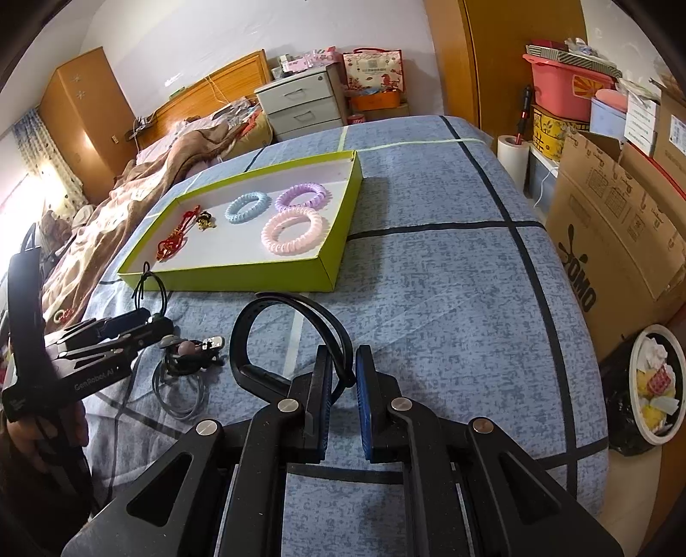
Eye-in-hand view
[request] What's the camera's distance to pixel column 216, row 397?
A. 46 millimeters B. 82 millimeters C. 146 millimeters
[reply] C
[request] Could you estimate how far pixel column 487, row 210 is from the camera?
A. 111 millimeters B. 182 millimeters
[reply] B
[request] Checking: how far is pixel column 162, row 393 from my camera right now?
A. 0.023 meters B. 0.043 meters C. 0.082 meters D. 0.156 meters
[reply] D
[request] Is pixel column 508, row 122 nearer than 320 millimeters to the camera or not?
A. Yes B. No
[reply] B
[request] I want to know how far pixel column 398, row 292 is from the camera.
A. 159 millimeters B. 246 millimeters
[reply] A
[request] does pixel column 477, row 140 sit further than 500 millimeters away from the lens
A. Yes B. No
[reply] B
